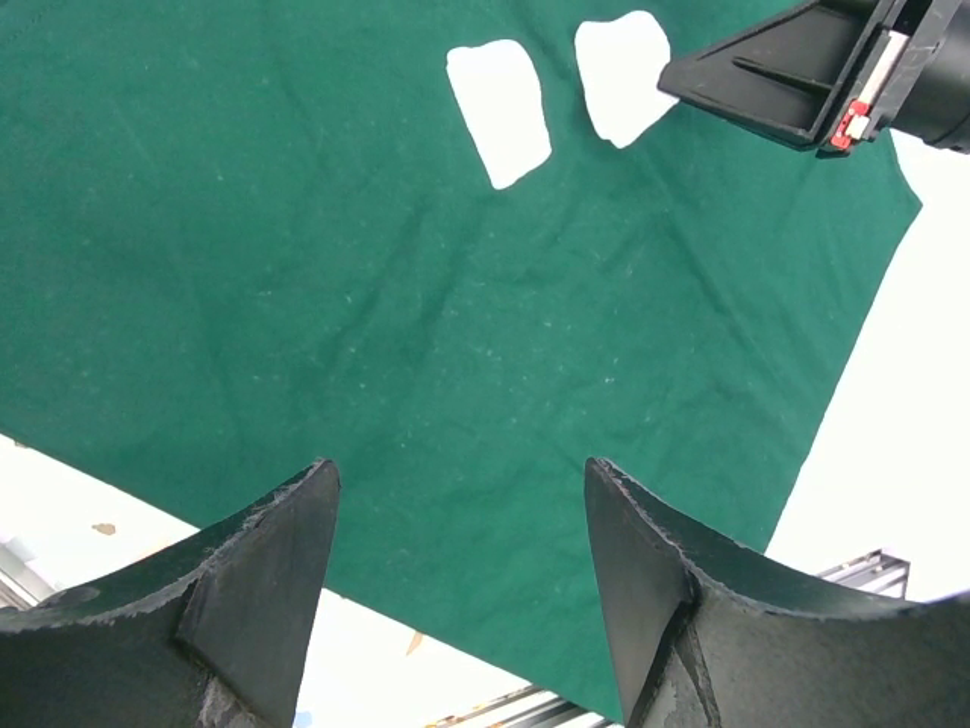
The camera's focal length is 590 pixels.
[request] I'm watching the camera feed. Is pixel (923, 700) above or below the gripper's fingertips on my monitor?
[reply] below
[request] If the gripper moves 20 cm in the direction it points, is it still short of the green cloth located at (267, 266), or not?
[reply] no
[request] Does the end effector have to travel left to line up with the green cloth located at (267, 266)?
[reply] yes
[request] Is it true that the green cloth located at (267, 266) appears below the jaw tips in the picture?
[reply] no
